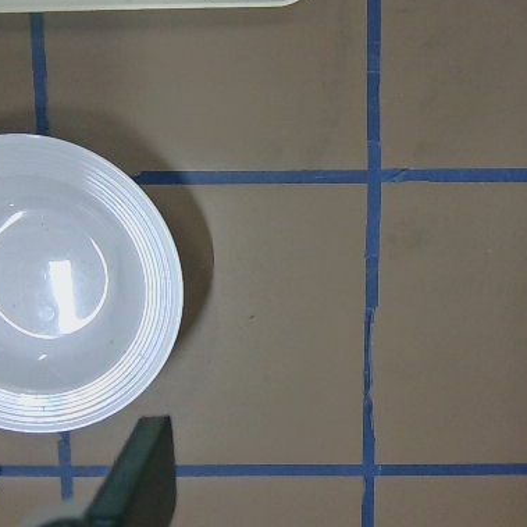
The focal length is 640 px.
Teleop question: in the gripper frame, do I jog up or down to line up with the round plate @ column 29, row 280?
Move down.

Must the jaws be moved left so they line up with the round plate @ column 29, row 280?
Yes.

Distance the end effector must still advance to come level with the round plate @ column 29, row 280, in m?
About 0.329 metres along the axis.

